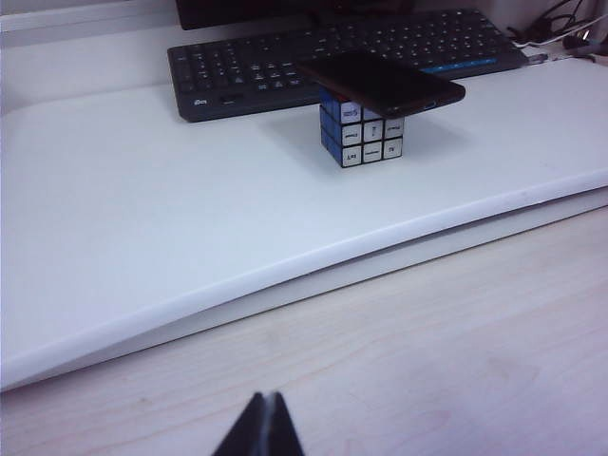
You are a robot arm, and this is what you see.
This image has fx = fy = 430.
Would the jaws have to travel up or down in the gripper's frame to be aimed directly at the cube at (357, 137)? down
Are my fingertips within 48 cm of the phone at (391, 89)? yep
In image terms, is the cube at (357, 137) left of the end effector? nope
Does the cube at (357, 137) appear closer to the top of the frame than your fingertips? yep
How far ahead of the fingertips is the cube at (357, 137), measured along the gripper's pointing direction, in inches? 11.3 in
